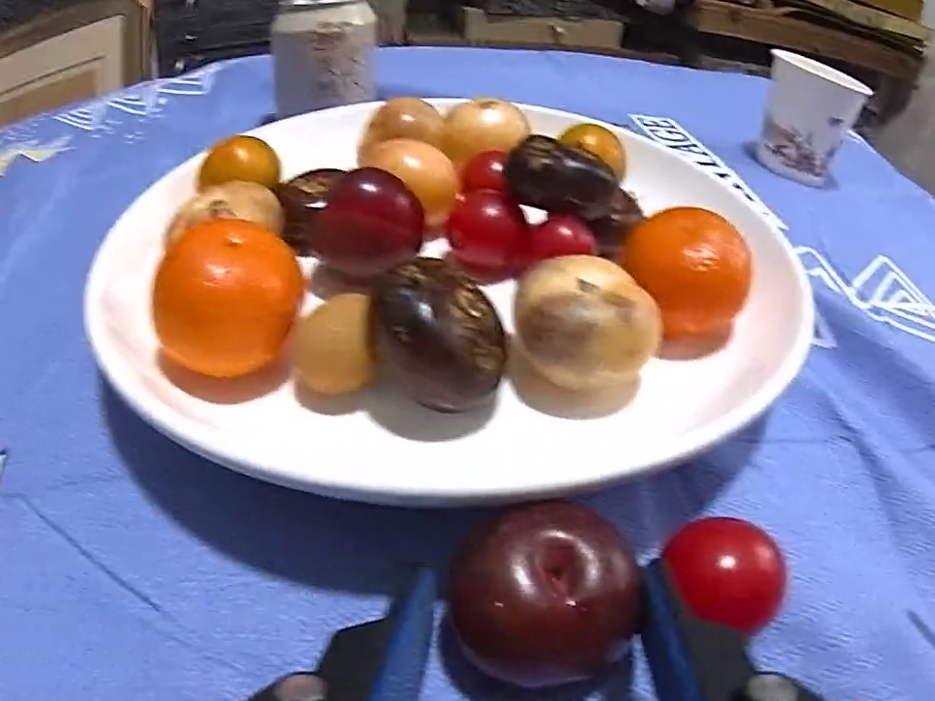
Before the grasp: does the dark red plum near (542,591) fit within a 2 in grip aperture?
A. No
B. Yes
B.

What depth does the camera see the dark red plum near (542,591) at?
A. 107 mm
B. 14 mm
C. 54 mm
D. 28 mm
A.

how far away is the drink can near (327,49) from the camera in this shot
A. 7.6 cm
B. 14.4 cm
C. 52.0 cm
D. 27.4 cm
D.

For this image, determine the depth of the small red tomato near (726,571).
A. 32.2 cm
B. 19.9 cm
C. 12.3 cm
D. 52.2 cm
C.

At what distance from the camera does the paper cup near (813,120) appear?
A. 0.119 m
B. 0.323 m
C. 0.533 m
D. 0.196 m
B.

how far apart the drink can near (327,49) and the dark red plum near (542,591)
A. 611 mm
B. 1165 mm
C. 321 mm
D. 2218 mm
C.

